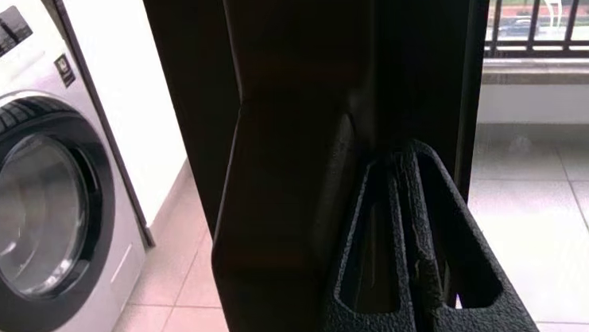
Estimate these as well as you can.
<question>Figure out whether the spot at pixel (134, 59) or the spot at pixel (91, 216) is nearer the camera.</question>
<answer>It's the spot at pixel (91, 216).</answer>
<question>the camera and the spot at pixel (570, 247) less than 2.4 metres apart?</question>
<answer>Yes</answer>
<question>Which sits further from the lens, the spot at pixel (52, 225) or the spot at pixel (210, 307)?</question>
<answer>The spot at pixel (210, 307) is the farther one.</answer>
